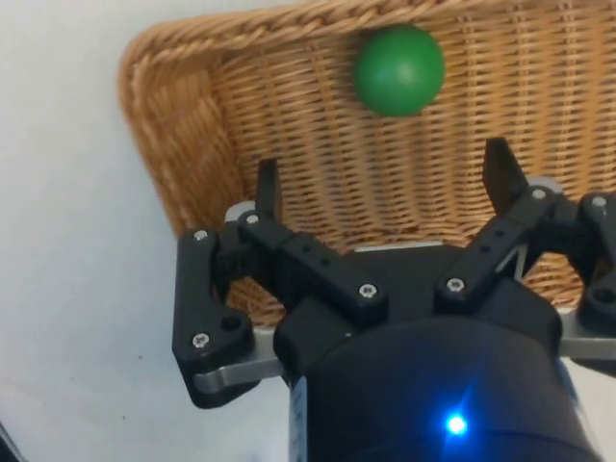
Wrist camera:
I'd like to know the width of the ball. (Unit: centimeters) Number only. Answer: 4.2
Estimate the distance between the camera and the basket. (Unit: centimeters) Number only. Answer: 30.2
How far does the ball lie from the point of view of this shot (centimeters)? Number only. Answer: 27.0
